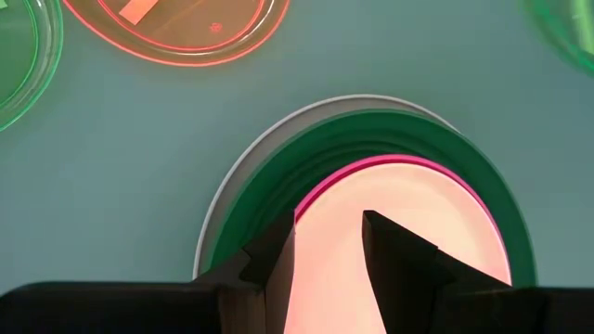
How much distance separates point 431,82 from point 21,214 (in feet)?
1.012

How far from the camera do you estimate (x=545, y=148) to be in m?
0.304

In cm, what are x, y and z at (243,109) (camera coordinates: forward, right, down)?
(21.2, -4.0, -4.3)

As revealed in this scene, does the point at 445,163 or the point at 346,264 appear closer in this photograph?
the point at 346,264

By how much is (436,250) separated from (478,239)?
7.43 inches

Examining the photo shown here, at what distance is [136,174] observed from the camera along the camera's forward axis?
0.618ft

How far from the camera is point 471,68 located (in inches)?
11.09

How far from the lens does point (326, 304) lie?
0.628 ft

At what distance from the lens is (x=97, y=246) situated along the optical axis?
0.586 feet

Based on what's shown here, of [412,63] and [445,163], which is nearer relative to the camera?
[445,163]

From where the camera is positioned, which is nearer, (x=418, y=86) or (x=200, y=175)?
(x=200, y=175)

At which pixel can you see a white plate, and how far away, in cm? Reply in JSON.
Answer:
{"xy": [243, 167], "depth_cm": 20.2}

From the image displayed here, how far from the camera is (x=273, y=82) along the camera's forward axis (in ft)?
0.724

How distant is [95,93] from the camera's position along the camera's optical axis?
185 mm

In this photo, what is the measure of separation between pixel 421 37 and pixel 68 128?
0.279 metres

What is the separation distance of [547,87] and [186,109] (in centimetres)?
35.6

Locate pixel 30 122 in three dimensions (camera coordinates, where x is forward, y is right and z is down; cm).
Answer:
(17.3, -15.7, -2.7)

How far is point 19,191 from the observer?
169mm
